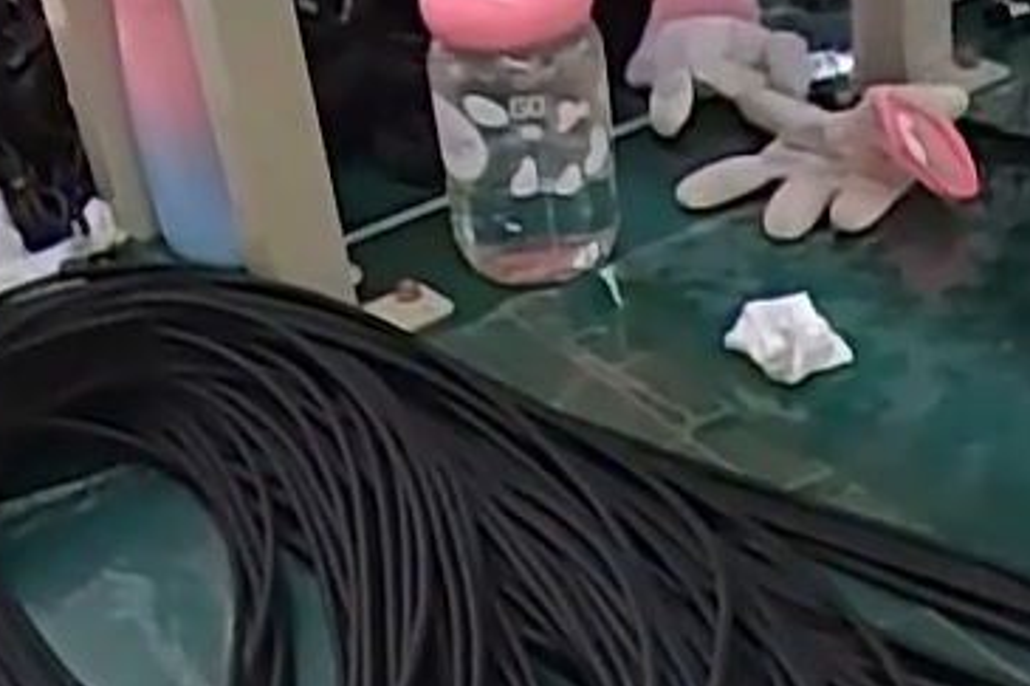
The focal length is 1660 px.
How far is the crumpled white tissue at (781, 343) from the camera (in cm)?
60.2
